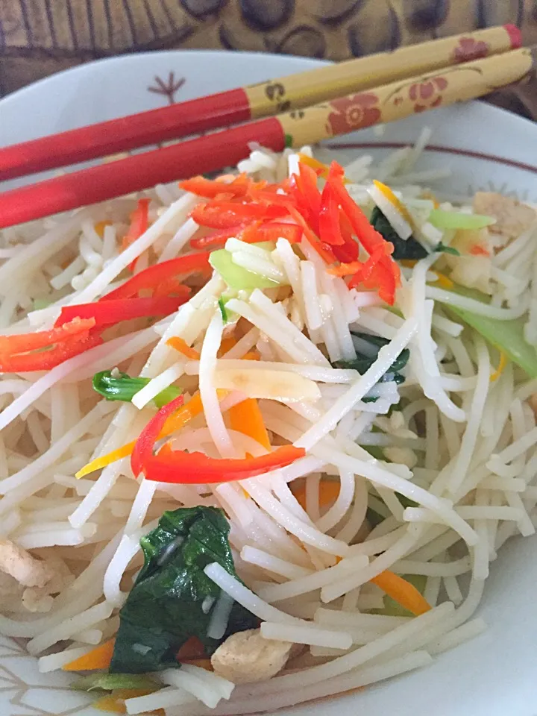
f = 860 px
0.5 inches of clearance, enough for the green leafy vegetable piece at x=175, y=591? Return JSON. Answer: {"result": false}
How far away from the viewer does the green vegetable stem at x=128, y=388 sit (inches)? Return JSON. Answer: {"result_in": 7}
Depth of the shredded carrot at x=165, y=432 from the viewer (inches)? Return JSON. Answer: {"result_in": 7}
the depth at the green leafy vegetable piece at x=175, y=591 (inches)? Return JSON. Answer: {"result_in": 7}
